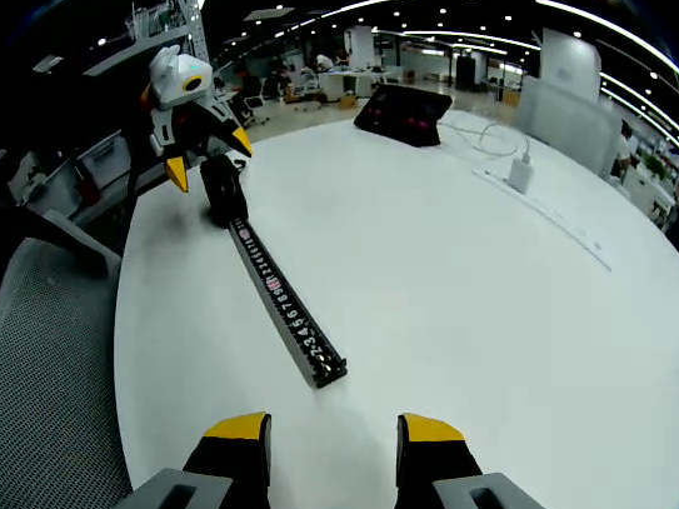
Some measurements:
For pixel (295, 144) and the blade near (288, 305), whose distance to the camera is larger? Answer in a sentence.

Between the blade near (288, 305) and pixel (295, 144), the one that lies farther from the camera is pixel (295, 144).

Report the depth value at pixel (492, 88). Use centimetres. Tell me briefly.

Pixel (492, 88) lies at roughly 394.3 centimetres from the camera.

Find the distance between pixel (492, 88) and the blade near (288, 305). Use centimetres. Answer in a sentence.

In the real scene, pixel (492, 88) and the blade near (288, 305) are separated by 599.6 centimetres, point to point.

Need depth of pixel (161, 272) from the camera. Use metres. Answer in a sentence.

Seen from the camera, pixel (161, 272) lies at a depth of 0.275 metres.

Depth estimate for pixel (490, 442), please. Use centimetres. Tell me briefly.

Pixel (490, 442) has a depth from the camera of 12.2 centimetres.

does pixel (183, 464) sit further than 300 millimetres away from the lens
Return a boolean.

false

